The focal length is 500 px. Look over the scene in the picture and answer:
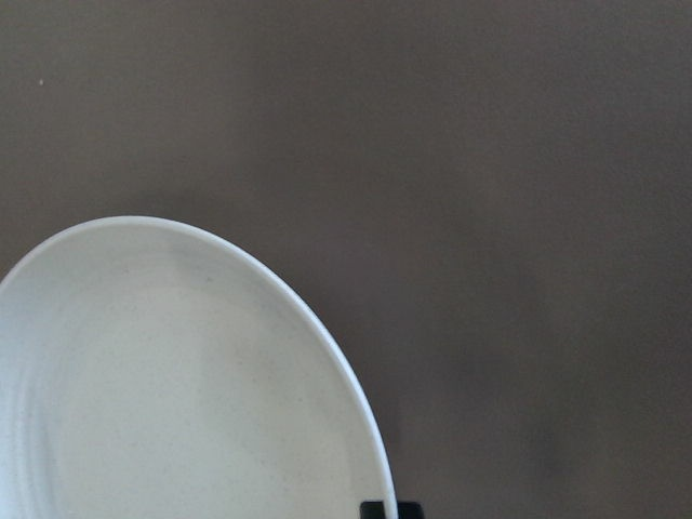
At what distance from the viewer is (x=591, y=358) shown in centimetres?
15.7

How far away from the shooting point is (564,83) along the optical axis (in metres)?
0.156

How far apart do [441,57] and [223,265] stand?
106 millimetres

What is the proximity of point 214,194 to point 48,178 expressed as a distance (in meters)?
0.102

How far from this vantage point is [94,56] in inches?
9.16

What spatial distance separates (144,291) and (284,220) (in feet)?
0.210

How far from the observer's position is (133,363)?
213mm

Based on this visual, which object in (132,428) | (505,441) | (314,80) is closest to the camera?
(505,441)

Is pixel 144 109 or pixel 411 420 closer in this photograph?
pixel 411 420

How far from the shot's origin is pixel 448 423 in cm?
17.5

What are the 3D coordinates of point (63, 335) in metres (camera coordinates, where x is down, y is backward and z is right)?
(0.034, -0.220, -0.125)

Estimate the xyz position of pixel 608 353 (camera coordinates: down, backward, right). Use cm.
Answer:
(2.9, -15.5, 8.1)

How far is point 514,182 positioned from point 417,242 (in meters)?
0.038

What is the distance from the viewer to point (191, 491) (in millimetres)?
204

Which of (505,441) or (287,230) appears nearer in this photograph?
(505,441)

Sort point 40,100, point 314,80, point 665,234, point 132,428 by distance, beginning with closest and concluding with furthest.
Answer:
point 665,234 → point 314,80 → point 132,428 → point 40,100

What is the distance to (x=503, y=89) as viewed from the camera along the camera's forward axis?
16.3 centimetres

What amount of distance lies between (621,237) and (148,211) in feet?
0.617

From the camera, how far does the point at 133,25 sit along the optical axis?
0.223 meters

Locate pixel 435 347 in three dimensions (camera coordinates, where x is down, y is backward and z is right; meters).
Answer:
(0.032, -0.176, 0.031)

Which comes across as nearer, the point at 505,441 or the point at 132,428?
the point at 505,441

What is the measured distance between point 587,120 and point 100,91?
0.208 m

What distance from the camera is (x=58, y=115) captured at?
244mm
